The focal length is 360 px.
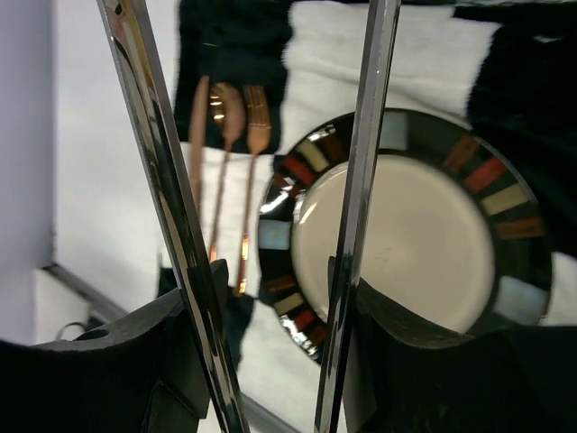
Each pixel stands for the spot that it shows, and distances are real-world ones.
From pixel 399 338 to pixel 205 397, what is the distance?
0.07 metres

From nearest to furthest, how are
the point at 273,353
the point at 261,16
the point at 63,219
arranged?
the point at 261,16, the point at 273,353, the point at 63,219

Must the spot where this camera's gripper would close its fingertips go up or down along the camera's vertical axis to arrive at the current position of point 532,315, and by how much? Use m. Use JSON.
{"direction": "down", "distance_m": 0.040}

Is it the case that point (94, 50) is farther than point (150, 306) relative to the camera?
Yes

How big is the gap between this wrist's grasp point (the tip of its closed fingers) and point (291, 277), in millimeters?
178

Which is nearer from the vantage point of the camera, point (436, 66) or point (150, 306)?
point (150, 306)

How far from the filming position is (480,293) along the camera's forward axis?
0.24 meters

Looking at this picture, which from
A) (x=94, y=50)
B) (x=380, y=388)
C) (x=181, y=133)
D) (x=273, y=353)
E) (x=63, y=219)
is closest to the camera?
(x=380, y=388)

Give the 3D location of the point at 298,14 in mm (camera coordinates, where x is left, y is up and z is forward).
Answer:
(-7, 163, 281)

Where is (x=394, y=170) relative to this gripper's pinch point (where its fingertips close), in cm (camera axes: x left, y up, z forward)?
(-8.2, 5.5, 11.2)

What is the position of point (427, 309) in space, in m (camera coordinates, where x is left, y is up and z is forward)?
(-0.103, -0.068, 0.265)

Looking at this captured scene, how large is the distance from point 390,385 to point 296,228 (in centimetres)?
25.7

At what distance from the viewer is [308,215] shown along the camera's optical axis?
1.012 feet

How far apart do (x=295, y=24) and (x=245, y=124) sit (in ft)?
0.32

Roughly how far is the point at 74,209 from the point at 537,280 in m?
0.60

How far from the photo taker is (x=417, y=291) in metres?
0.27

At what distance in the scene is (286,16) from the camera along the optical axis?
0.949ft

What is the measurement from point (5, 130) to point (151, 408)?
672 millimetres

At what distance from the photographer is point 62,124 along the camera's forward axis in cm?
54.7

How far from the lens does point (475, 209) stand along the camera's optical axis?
233 mm

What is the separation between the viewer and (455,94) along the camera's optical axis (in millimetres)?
225

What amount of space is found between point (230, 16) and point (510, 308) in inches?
12.81

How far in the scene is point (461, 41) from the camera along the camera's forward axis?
0.725 feet

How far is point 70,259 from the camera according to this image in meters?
0.58

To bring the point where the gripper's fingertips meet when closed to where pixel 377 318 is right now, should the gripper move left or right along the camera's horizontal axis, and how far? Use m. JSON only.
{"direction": "right", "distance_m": 0.025}

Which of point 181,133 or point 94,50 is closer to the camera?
point 181,133

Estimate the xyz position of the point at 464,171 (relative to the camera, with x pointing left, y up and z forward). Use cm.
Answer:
(-11.3, 3.1, 23.0)
